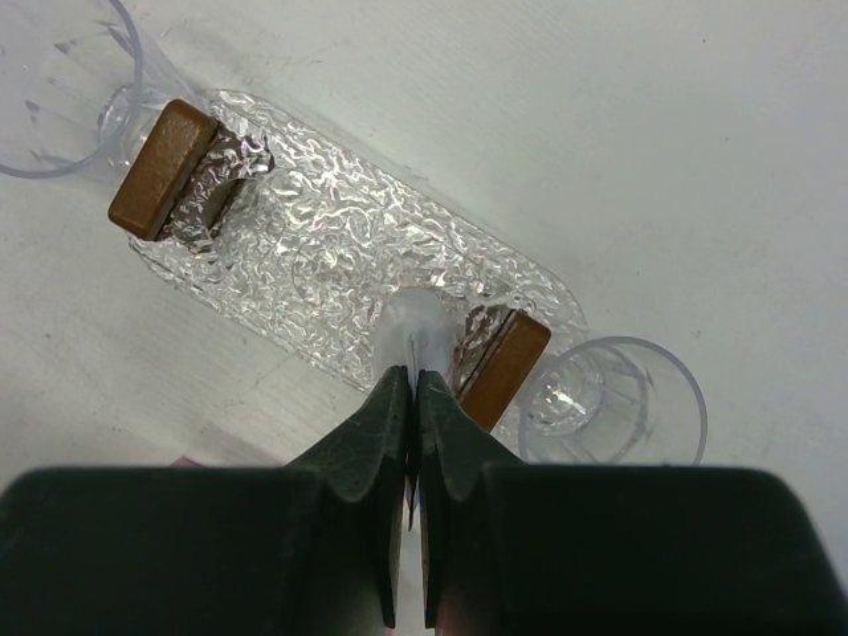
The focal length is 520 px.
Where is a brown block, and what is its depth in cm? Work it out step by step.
Location: (175, 146)
Edges: (128, 231), (196, 108)
Span in pixels = √((196 − 128)² + (231 − 108)²) = 141 px
Physical span ≈ 5.9 cm
Depth = focal length × physical span ÷ span in pixels = 520 × 5.9 ÷ 141 = 21.8 cm
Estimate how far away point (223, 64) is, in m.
0.289
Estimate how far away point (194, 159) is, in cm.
21.8
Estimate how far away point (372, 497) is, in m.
0.062
